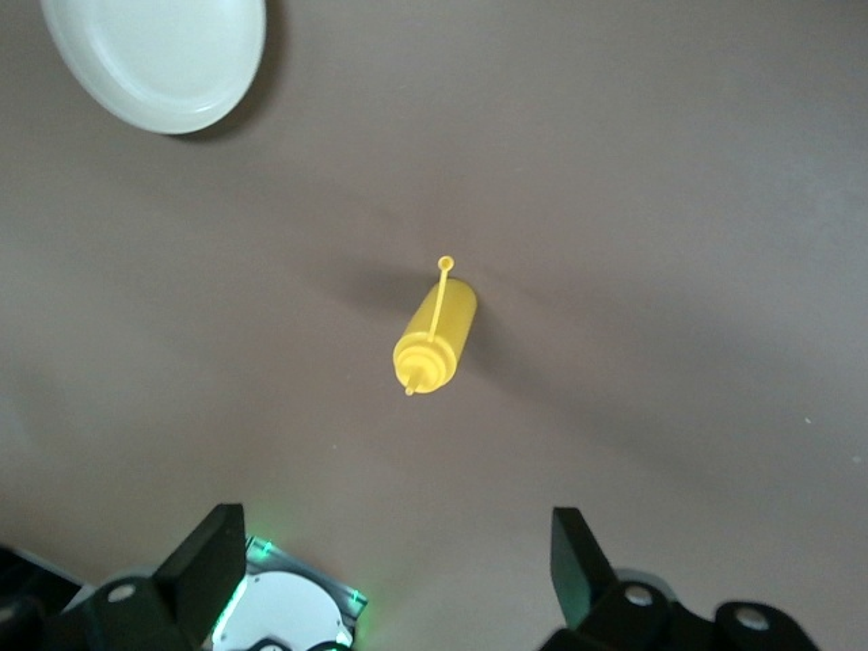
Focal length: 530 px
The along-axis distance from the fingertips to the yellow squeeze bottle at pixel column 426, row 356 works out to 8.4 in.
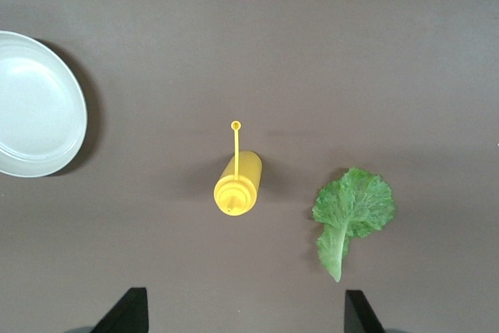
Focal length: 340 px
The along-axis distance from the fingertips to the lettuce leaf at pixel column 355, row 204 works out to 13.2 in.
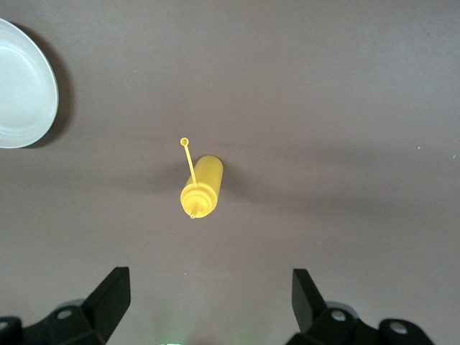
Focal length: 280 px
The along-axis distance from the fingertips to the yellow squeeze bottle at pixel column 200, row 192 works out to 7.3 in.
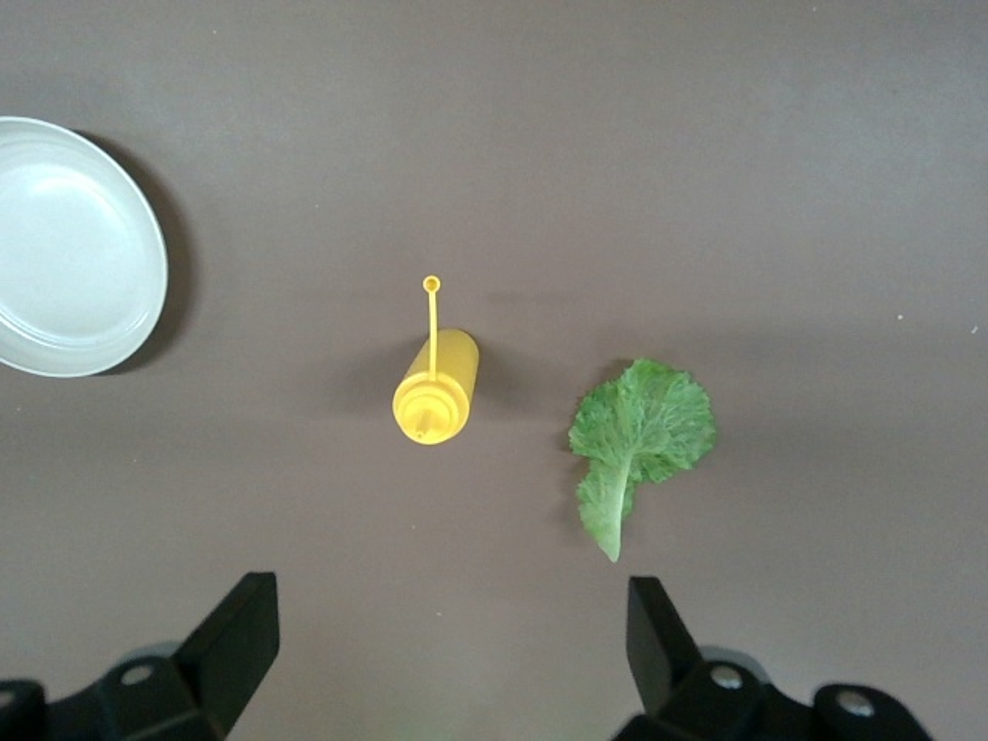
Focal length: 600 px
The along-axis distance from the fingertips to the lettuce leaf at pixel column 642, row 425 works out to 13.2 in.
